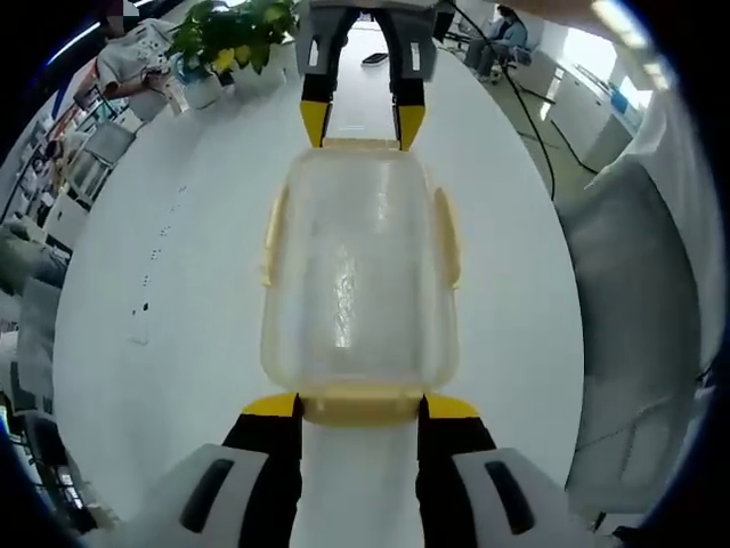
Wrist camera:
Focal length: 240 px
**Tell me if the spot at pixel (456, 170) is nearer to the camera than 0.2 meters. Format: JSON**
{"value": false}

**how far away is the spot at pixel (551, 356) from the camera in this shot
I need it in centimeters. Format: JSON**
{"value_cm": 20}

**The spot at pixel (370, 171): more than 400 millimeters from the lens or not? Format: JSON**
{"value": false}

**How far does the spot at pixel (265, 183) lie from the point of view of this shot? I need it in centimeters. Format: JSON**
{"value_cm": 30}

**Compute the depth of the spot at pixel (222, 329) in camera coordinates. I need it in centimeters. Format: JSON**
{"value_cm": 23}

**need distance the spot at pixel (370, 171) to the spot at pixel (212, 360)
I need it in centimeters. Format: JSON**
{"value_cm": 25}

